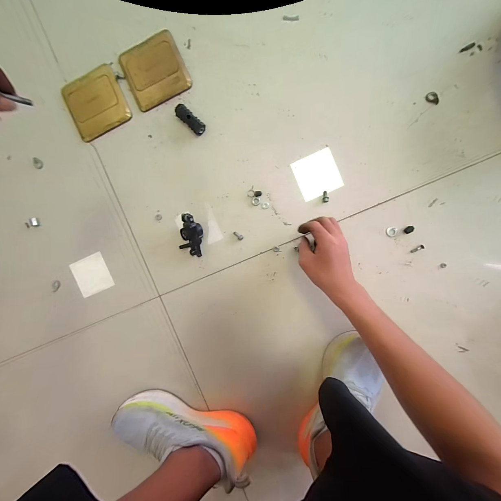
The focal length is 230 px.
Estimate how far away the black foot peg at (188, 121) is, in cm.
44.1
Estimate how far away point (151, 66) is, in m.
0.44
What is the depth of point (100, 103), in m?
0.46
